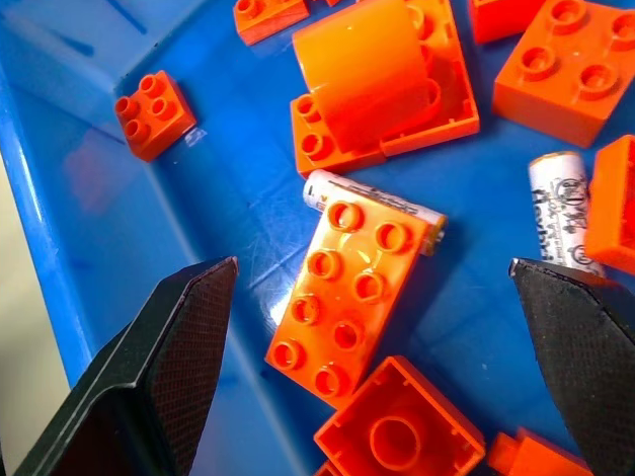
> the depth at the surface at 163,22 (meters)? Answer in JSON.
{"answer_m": 0.200}
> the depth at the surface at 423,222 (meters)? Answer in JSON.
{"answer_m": 0.115}
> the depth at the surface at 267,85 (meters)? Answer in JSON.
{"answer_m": 0.173}
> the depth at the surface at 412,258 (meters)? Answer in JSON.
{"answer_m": 0.115}
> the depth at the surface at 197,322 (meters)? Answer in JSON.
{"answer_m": 0.075}
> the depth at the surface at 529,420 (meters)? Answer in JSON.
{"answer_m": 0.108}
